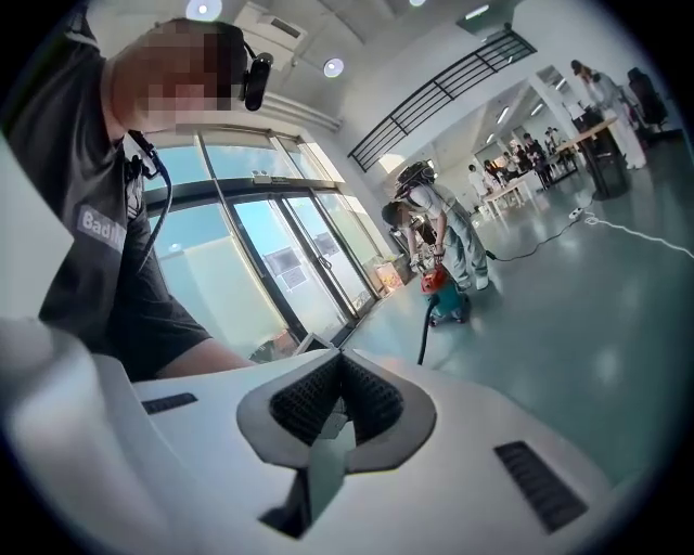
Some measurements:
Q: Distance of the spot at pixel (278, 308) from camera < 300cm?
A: Yes
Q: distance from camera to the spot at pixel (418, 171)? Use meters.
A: 1.317m
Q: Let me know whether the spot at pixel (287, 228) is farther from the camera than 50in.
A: Yes
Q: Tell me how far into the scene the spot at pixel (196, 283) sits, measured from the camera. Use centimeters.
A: 131.9cm
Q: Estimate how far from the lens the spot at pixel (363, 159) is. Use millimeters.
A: 4222mm
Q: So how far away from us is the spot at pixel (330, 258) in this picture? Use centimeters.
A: 263.9cm
